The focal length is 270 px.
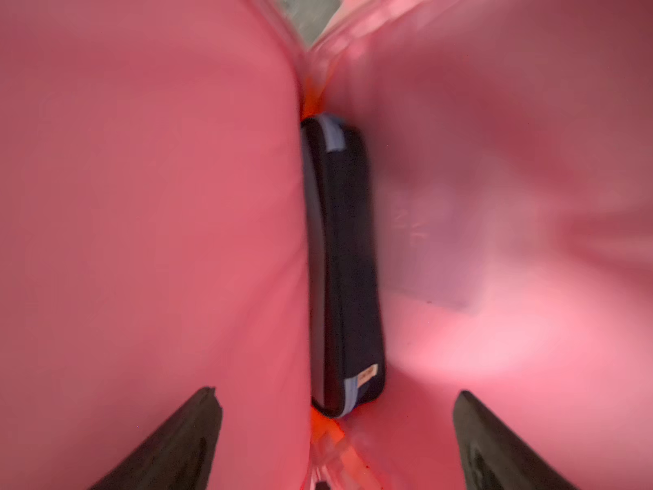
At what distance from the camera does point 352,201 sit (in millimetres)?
257

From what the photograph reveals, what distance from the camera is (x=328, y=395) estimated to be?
0.254m

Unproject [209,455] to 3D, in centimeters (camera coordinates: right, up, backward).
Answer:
(-3.7, -6.3, -8.9)

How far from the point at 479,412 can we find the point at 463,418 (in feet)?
0.036

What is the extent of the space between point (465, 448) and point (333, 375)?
176 millimetres

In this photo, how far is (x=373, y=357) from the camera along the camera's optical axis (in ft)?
0.855

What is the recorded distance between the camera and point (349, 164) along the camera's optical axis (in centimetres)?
25.4

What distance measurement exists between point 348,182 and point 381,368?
0.561ft

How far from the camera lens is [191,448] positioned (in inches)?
3.10

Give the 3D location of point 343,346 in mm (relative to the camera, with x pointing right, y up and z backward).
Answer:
(15, -85, -246)

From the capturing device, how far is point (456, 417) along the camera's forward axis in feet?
0.297

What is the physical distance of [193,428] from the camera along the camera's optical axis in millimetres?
80

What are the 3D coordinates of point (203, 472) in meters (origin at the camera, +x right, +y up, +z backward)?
(-0.037, -0.065, -0.085)

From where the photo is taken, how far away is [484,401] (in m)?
0.198

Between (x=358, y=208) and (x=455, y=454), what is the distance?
0.210 meters

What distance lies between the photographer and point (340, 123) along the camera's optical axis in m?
0.260
